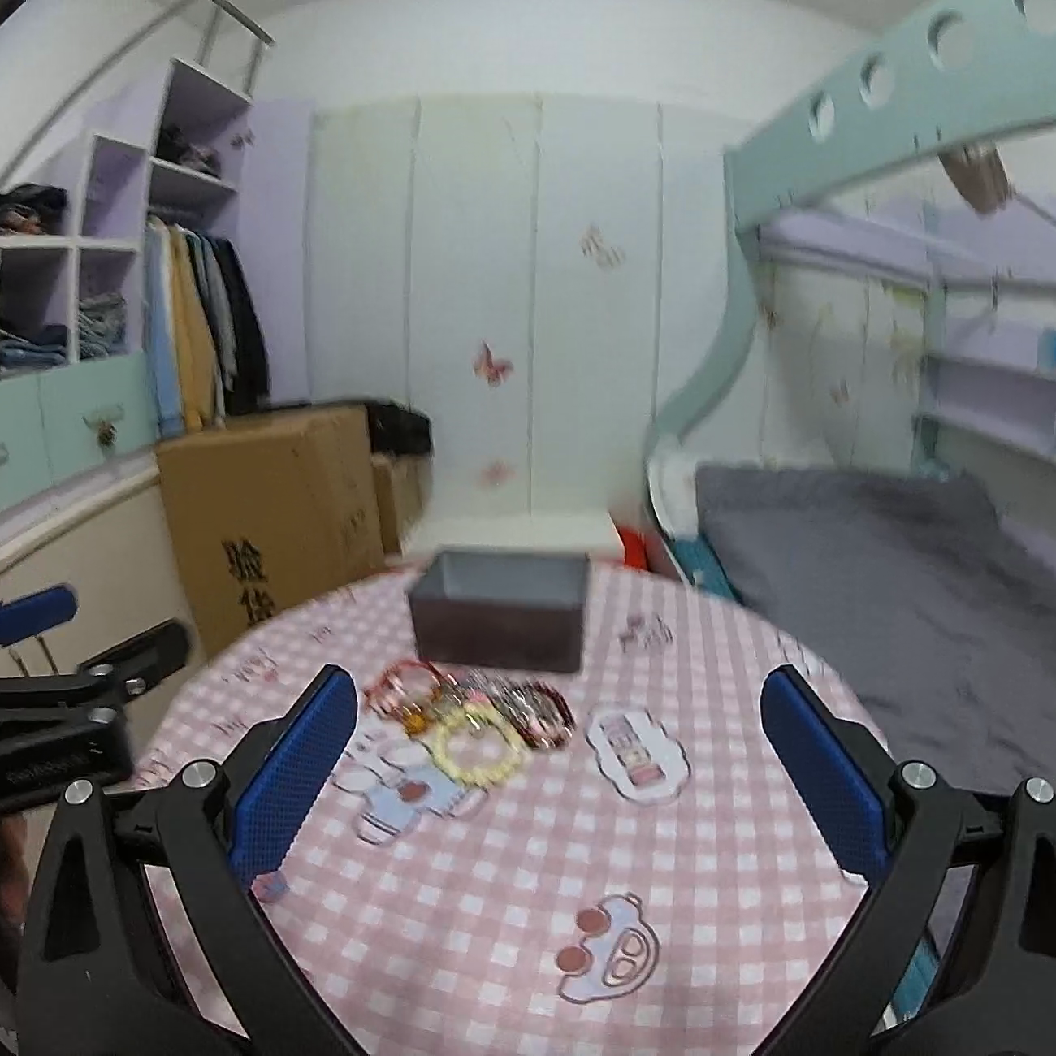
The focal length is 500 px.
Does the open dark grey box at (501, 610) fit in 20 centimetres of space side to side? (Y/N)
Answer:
Y
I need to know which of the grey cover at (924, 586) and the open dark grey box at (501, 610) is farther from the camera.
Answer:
grey cover
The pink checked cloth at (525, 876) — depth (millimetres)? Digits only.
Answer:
225
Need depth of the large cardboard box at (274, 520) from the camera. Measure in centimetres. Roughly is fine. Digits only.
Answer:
91
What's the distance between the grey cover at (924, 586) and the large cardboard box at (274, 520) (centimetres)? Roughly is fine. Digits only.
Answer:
138
